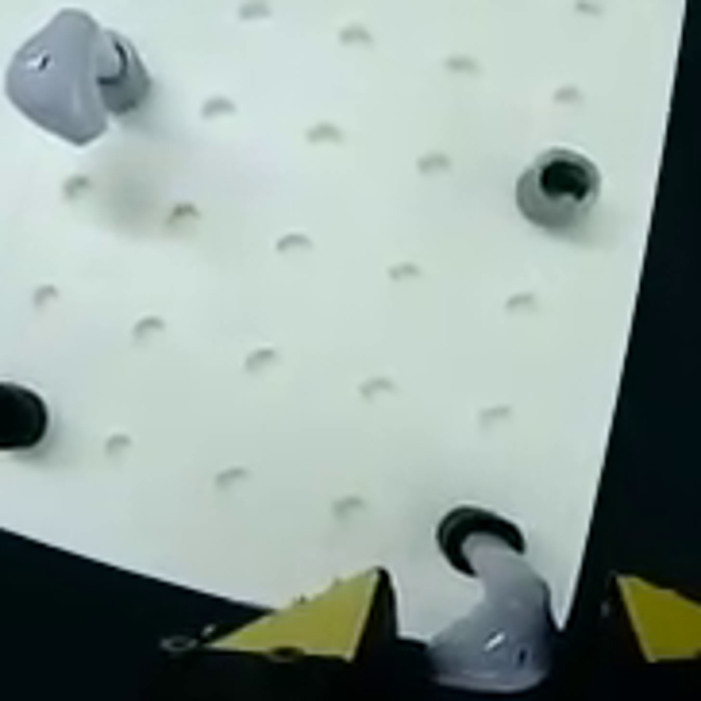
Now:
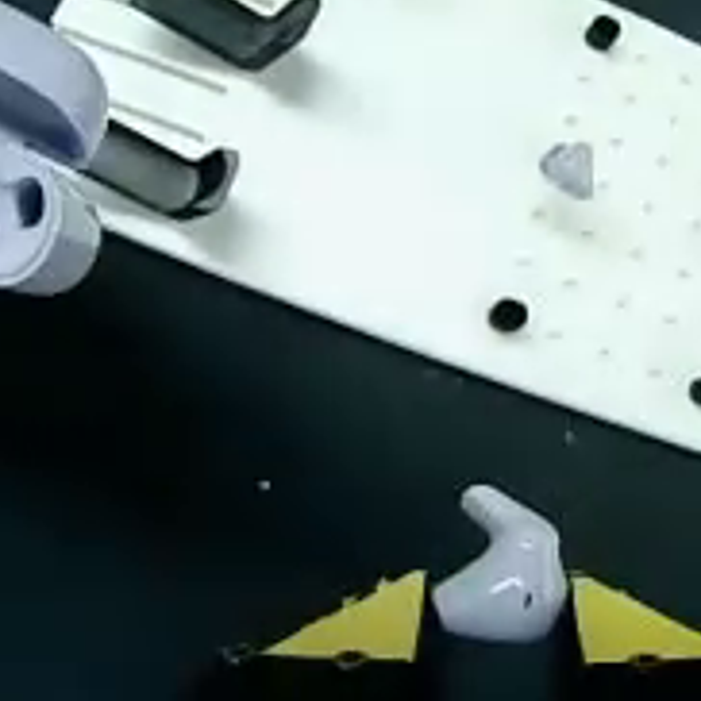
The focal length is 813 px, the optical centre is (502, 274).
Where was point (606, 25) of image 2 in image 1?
out of view
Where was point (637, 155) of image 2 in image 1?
[299, 31]
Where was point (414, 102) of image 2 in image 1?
out of view
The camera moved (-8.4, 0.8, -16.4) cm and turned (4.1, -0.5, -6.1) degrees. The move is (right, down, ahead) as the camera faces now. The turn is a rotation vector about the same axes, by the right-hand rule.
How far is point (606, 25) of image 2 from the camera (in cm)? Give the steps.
In image 1: out of view, so can't triangulate
Depth: about 30.7 cm
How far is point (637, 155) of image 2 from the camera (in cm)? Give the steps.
In image 1: (299, 31)
Lens distortion: too large to triangulate
Depth: about 30.8 cm
